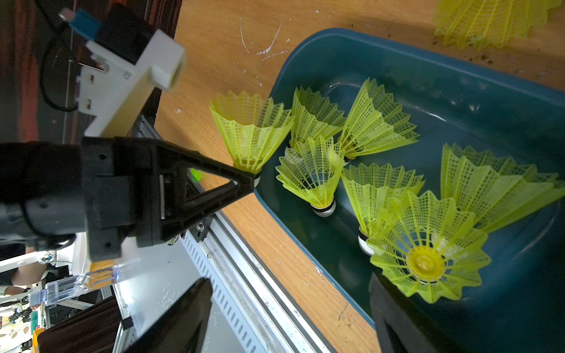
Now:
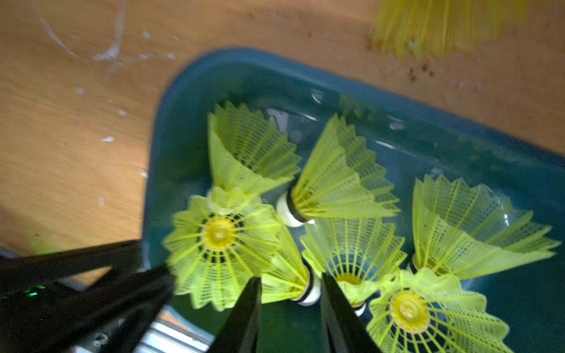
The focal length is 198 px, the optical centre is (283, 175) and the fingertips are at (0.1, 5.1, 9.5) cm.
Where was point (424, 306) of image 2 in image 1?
[440, 261]
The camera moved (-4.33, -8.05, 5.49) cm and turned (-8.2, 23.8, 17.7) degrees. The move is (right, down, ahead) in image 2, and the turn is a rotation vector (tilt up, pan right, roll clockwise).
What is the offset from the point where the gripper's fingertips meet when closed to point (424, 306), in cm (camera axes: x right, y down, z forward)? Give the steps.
In image 1: (440, 261)
Lens distortion: small
Corrected for the turn = (440, 261) rotated by (8.2, -23.8, -17.7) degrees = (342, 187)
Parallax in y = 187 - 306 = -119 px
Pixels from centre = 187 - 175 = 12 px
Depth = (focal length * move down - pixels from centre * move ahead) / parallax = (198 * (-8.05) - 12 * 5.49) / (-119) = (-1593.9 - 65.88) / (-119) = -1659.78 / (-119) = 13.9 cm
Right of the camera ≈ 9.9 cm
Down from the camera ≈ 8.6 cm
From the fingertips = (right, down, depth) - fingertips = (9.9, 8.6, 13.9) - (0.1, 5.1, 9.5) = (9.8, 3.5, 4.4) cm
Would closing now pinch that exact spot? no
